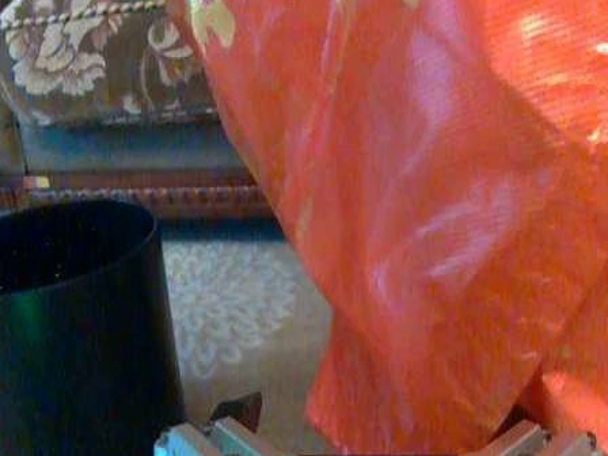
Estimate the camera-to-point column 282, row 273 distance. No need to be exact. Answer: The depth is 102 centimetres.
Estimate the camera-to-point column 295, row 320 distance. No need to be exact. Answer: The depth is 87 centimetres.
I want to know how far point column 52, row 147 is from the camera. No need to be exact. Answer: About 106 centimetres.
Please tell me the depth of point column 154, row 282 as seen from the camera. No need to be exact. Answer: 51 centimetres or so.
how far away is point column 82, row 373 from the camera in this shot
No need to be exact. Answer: Roughly 45 centimetres.
